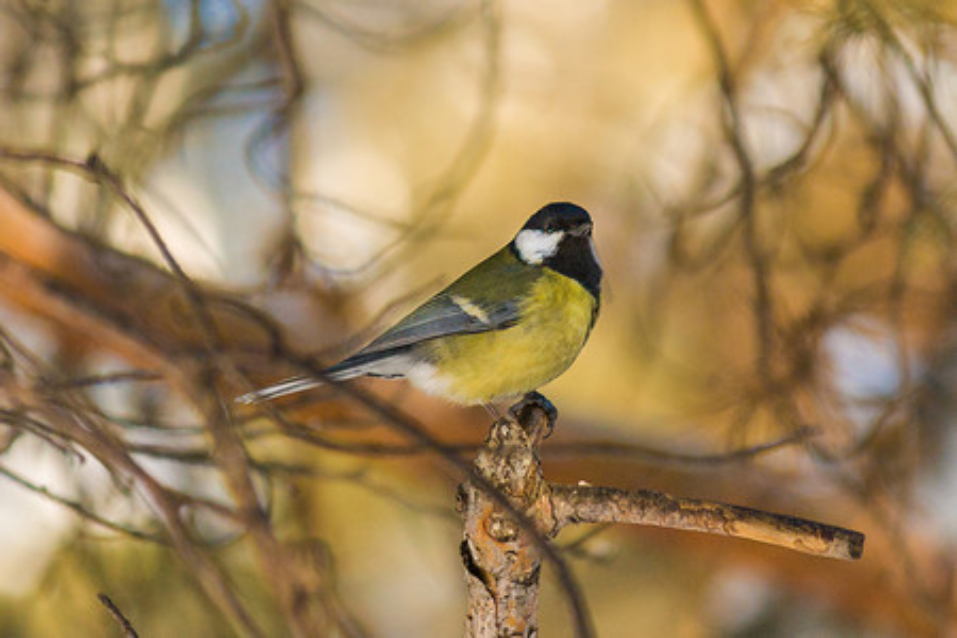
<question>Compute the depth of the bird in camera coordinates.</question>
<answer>47.6 cm</answer>
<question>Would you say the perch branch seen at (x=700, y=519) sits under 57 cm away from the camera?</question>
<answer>yes</answer>
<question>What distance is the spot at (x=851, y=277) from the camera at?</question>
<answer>63.8 cm</answer>
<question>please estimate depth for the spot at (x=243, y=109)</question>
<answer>62.7 cm</answer>
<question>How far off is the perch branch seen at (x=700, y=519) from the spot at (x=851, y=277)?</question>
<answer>30.0 cm</answer>
